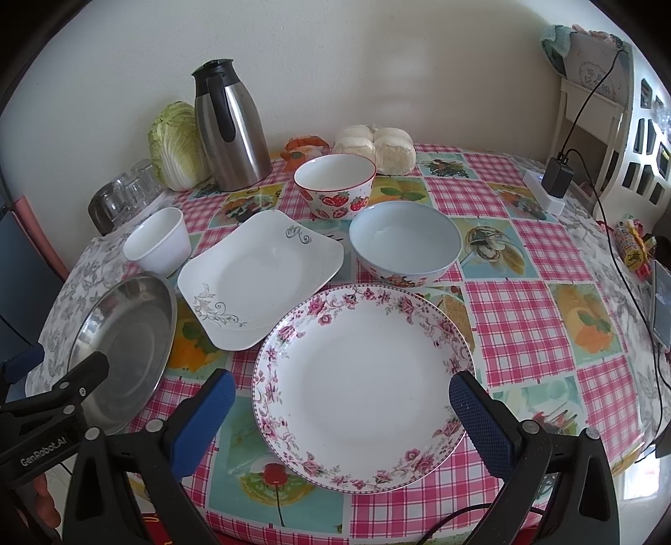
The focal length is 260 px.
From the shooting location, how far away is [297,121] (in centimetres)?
51.9

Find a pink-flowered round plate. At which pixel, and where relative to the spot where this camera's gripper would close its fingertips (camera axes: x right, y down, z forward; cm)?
[363,382], offset (1.9, 3.8, 8.4)

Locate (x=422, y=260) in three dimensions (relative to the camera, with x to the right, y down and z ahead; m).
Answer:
(0.086, -0.037, 0.258)

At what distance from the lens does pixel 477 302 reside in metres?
0.25

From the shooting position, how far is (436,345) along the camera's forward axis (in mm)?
218

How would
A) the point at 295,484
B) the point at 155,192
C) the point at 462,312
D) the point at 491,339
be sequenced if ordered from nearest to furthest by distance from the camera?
1. the point at 295,484
2. the point at 491,339
3. the point at 462,312
4. the point at 155,192

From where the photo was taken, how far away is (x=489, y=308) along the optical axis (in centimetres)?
24.8

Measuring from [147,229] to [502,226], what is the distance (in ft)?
1.85

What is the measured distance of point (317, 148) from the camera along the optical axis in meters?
0.47

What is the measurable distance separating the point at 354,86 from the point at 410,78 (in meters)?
0.13

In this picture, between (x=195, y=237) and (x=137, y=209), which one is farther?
(x=137, y=209)

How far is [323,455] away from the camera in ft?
0.57

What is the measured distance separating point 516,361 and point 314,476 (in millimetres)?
211

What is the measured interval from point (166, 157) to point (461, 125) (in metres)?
0.70

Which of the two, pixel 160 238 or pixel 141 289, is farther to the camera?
pixel 160 238

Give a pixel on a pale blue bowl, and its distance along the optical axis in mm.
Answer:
(405,241), 277 mm

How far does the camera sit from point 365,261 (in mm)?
233

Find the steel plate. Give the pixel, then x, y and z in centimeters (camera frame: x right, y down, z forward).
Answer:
(126,344), at (-29.2, 6.7, 25.7)

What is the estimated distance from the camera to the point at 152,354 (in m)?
0.25

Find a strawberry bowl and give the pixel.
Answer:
[334, 185]

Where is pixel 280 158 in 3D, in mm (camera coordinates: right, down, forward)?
(-140, -320, 532)

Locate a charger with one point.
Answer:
[554, 185]
